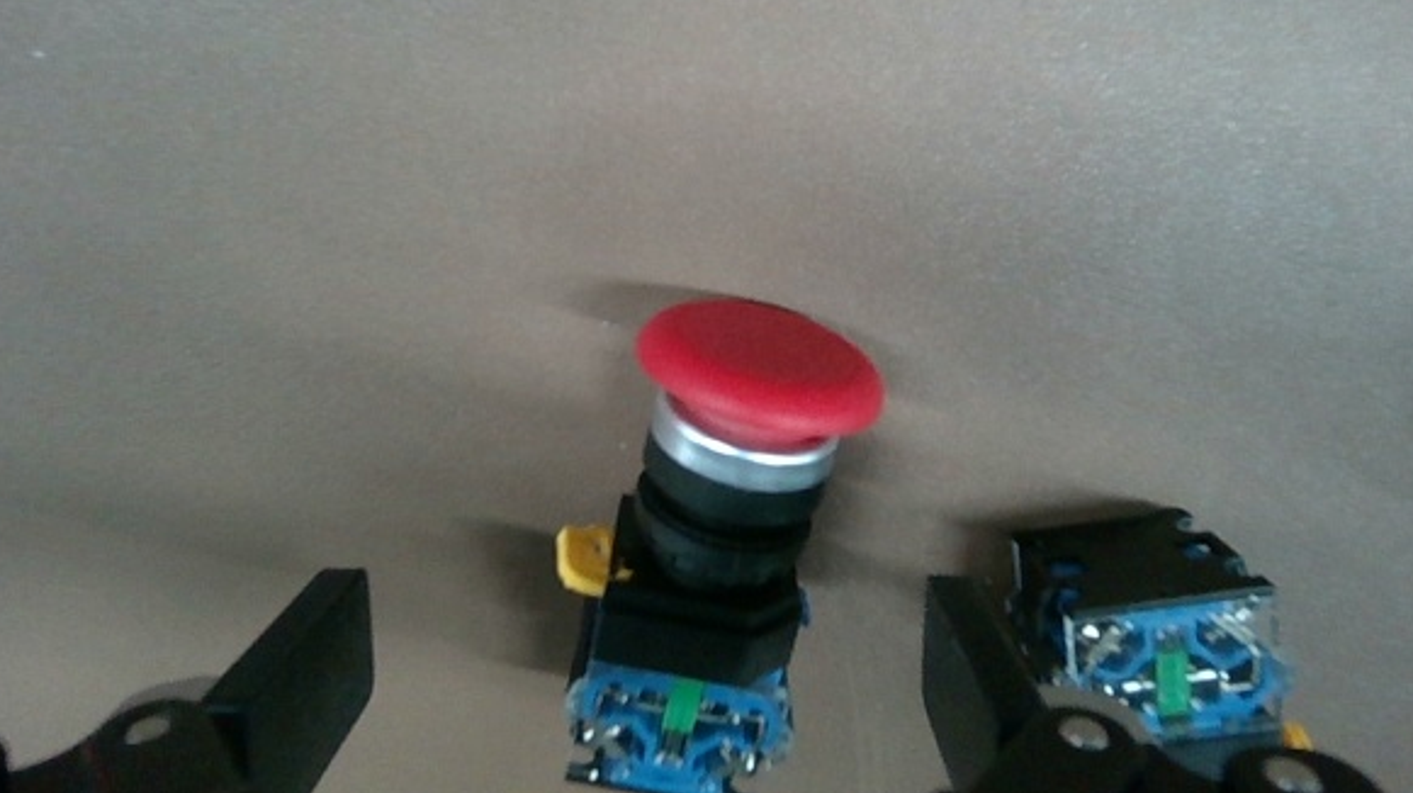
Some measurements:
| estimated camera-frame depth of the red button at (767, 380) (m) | 0.138 |
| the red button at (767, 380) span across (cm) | 3.7 |
